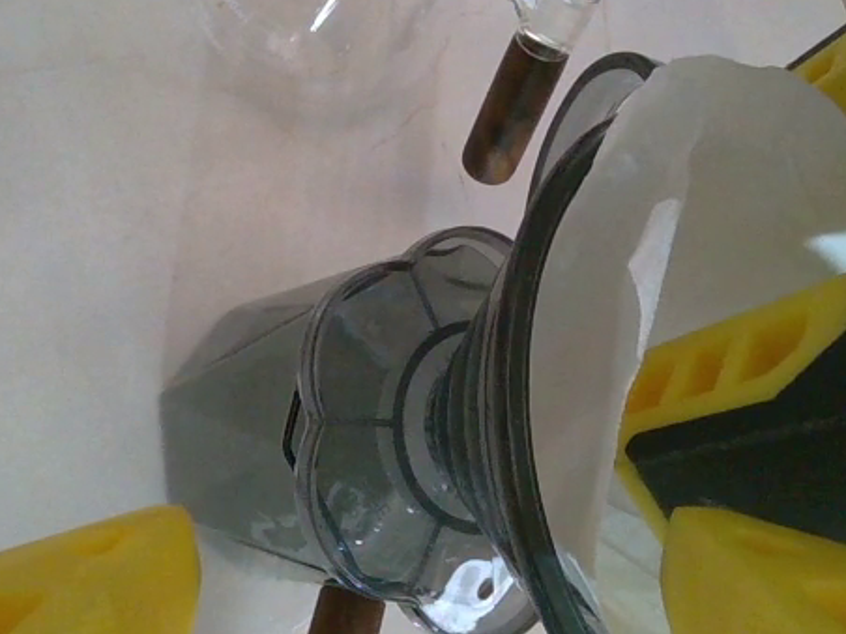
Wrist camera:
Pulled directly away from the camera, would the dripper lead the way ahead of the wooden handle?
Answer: No.
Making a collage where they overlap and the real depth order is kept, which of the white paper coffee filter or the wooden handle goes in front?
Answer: The white paper coffee filter.
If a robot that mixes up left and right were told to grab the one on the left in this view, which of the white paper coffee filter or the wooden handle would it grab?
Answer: The white paper coffee filter.
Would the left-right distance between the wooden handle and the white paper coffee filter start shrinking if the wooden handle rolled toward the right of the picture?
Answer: Yes.
